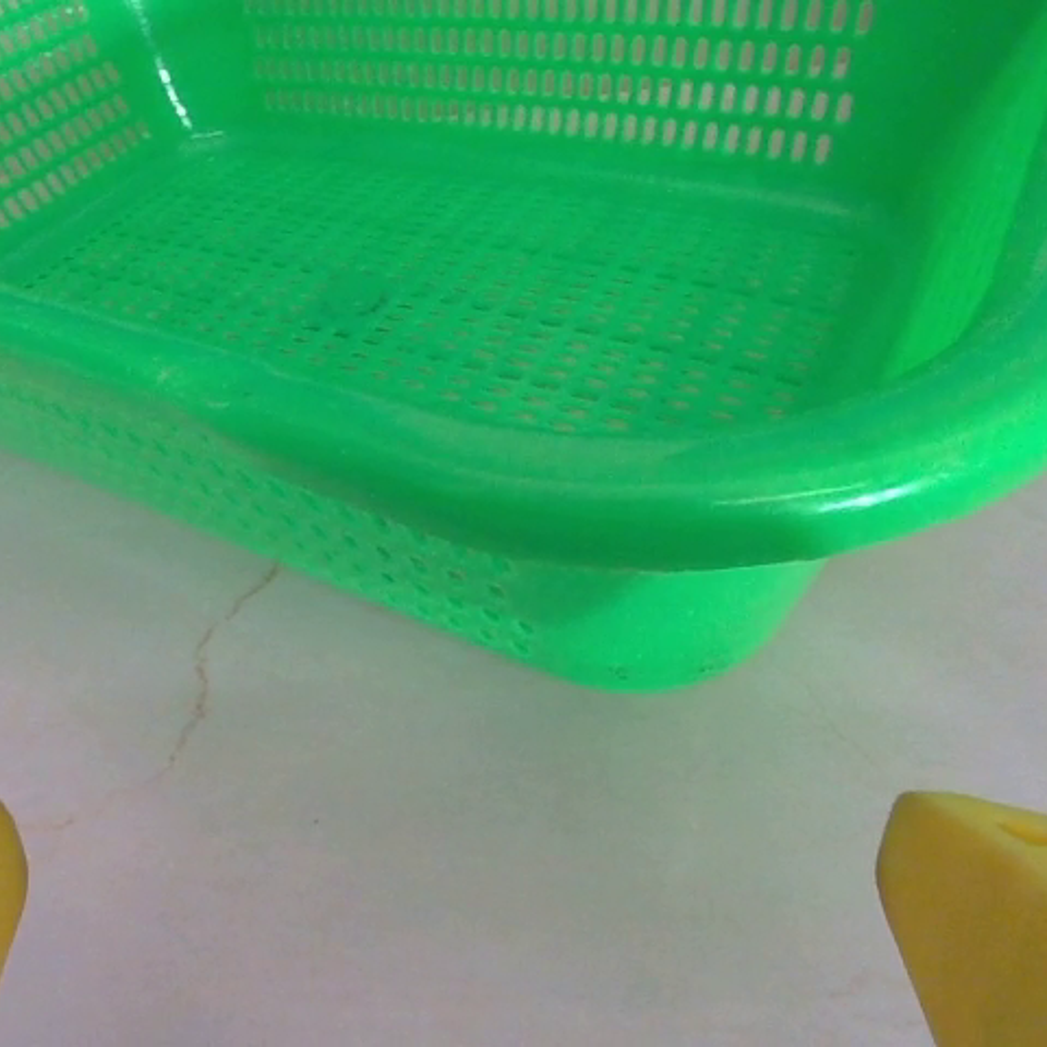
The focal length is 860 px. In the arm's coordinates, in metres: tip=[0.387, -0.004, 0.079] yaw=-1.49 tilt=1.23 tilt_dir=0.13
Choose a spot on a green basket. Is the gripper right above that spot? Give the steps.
Green basket: pixel (555, 321)
Where the gripper would land: (499, 1012)
Offset right in the image ~ 0.028 m
Offset up in the image ~ 0.180 m
Image right, in the arm's axes = (cos(yaw), sin(yaw)) = (cos(-1.49), sin(-1.49)) = (0.081, -0.997)
Image up, in the arm's axes = (-sin(yaw), cos(yaw)) = (0.997, 0.081)
Move = offset right * image right + offset up * image up = 0.028 * (0.081, -0.997) + 0.180 * (0.997, 0.081) = (0.182, -0.013) m
Goal = tip + move = (0.387, -0.004) + (0.182, -0.013) = (0.569, -0.017) m
Length of the move = sqrt(0.182**2 + (-0.013)**2) = 0.182 m
Lined up (within 0.02 m)? 0.182 >= 0.02, so no
